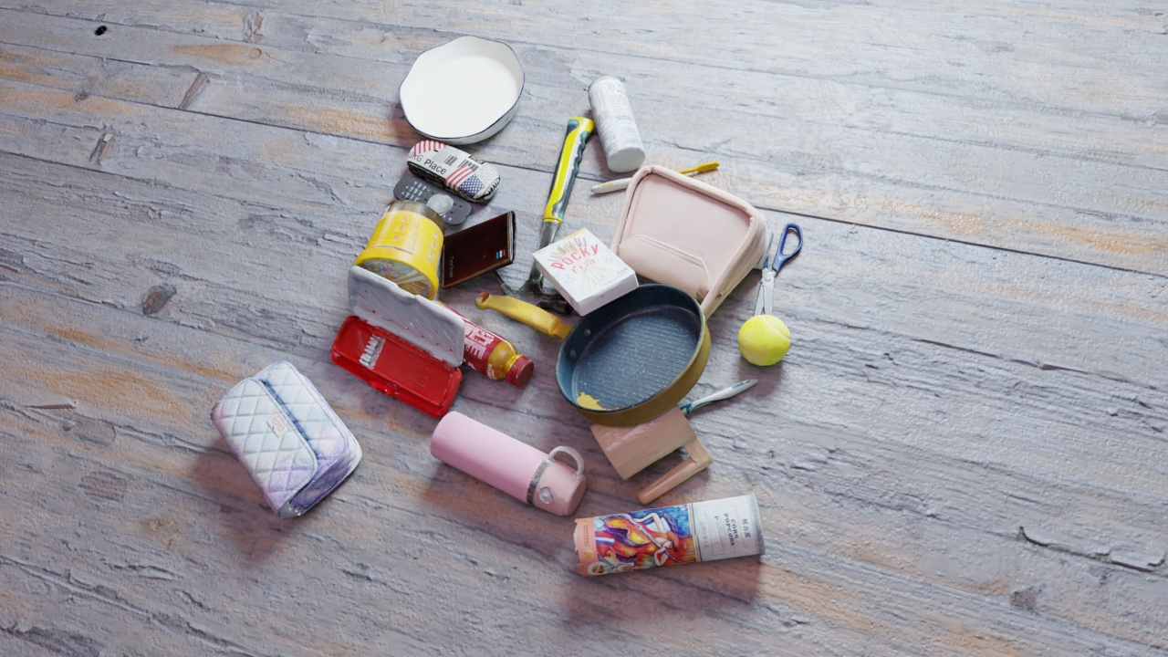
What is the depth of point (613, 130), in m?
1.22
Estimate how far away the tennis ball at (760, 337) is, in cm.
106.2
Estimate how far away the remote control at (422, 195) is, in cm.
126.9
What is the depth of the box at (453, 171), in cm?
128.2
